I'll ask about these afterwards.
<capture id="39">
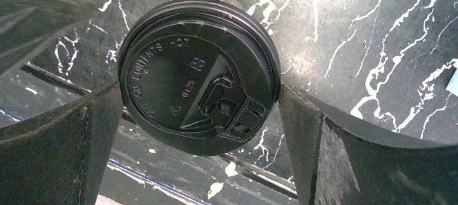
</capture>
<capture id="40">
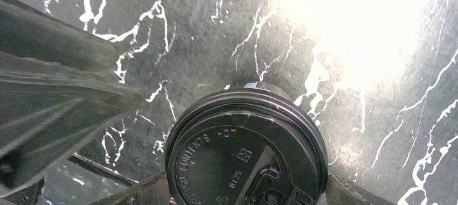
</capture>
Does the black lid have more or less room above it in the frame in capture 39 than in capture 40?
Less.

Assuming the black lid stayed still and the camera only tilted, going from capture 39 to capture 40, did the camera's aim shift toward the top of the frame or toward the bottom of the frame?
Toward the top of the frame.

